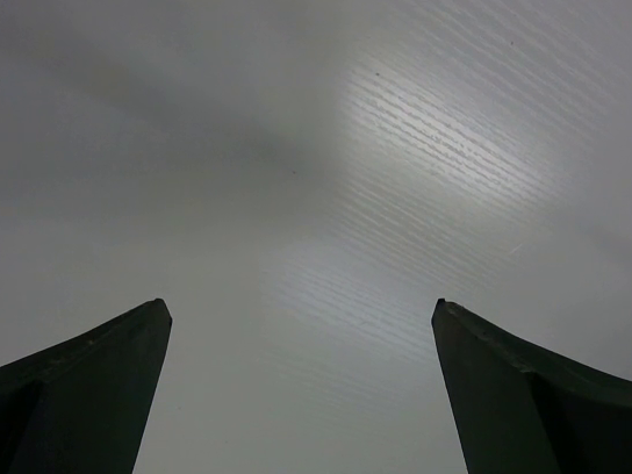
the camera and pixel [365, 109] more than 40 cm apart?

No.

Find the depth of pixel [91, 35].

It's roughly 18.0 cm from the lens.

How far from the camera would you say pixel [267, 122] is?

Maybe 20.0 cm.

